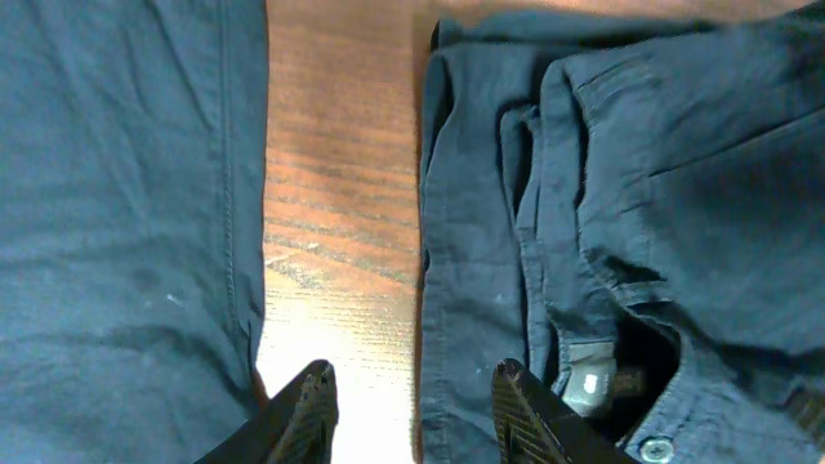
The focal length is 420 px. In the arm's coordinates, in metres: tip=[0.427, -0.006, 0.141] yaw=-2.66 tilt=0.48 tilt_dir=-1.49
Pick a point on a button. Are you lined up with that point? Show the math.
Button: pixel (651, 445)
Where the gripper would land: (363, 286)
Gap right in the image ≈ 0.131 m
Gap up in the image ≈ -0.067 m
Image right, in the arm's axes = (cos(yaw), sin(yaw)) = (cos(-2.66), sin(-2.66)) = (-0.886, -0.463)
Image up, in the arm's axes = (-sin(yaw), cos(yaw)) = (0.463, -0.886)
Move = gap right * image right + gap up * image up = 0.131 * (-0.886, -0.463) + (-0.067) * (0.463, -0.886) = (-0.147, -0.001) m
Target = tip + move = (0.427, -0.006) + (-0.147, -0.001) = (0.280, -0.007) m
Length of the move = sqrt((-0.147)^2 + (-0.001)^2) = 0.147 m
Lined up (within 0.02 m)? 0.147 >= 0.02, so no
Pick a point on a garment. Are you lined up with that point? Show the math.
Garment: pixel (133, 76)
Where the gripper would land: (363, 286)
Gap right in the image ≈ -0.104 m
Gap up in the image ≈ 0.098 m
Image right, in the arm's axes = (cos(yaw), sin(yaw)) = (cos(-2.66), sin(-2.66)) = (-0.886, -0.463)
Image up, in the arm's axes = (-sin(yaw), cos(yaw)) = (0.463, -0.886)
Move = gap right * image right + gap up * image up = -0.104 * (-0.886, -0.463) + 0.098 * (0.463, -0.886) = (0.138, -0.039) m
Target = tip + move = (0.427, -0.006) + (0.138, -0.039) = (0.565, -0.045) m
Length of the move = sqrt(0.138^2 + (-0.039)^2) = 0.143 m
Lined up (within 0.02 m)? 0.143 >= 0.02, so no
